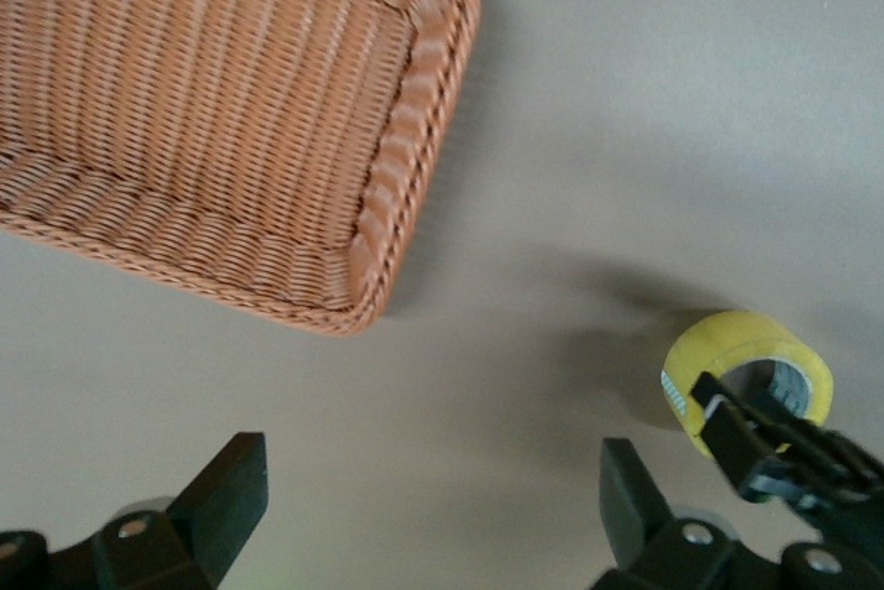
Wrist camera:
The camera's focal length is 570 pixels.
In the gripper's forward direction, the gap from the tips to the basket at pixel x=420, y=116 measures 7.2 inches.
Laterally, the tape at pixel x=736, y=347 lies away from the gripper tips by 7.9 inches right.
In its own frame, the gripper should go toward the basket at pixel x=420, y=116 by 0.8 inches left and 5.0 inches up.
